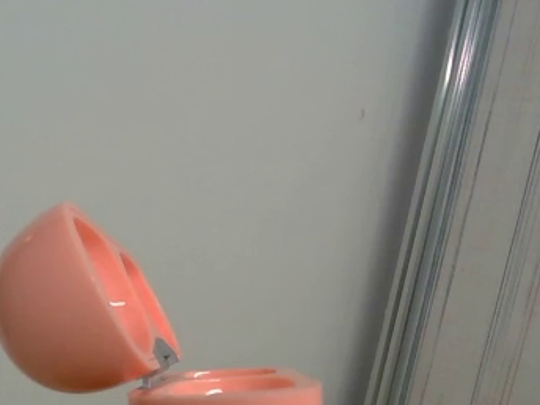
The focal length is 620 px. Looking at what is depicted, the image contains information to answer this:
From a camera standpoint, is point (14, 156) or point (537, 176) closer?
point (14, 156)

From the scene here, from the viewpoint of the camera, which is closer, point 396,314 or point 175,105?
point 175,105

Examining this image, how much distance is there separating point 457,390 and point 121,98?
61.4 cm

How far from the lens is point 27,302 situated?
7.6 cm

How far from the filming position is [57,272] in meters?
0.077

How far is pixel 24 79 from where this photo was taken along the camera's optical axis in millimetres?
571

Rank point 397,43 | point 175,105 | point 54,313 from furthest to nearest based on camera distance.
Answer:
point 397,43, point 175,105, point 54,313

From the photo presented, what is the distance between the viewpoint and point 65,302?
3.00 inches

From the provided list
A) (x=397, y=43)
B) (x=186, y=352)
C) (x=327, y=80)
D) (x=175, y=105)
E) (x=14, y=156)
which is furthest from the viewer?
(x=397, y=43)

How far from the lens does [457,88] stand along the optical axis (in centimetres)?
93.3

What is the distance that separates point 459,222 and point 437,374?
226 mm

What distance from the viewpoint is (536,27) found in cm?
87.1

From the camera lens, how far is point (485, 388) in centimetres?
85.0

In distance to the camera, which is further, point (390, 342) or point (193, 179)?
point (390, 342)

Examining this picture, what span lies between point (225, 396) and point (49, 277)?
0.031m

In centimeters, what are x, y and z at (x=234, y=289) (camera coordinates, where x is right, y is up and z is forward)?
(-4.7, -11.4, 79.4)

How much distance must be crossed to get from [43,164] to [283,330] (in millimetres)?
426

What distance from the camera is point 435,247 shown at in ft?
3.070

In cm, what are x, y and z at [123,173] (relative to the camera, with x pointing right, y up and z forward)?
(-15.8, 3.0, 65.7)

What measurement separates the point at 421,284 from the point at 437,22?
400 millimetres

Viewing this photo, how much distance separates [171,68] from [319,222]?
12.65 inches

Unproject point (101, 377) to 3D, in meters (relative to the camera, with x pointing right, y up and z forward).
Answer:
(-0.022, -0.023, 0.079)

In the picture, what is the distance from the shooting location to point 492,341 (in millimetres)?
854
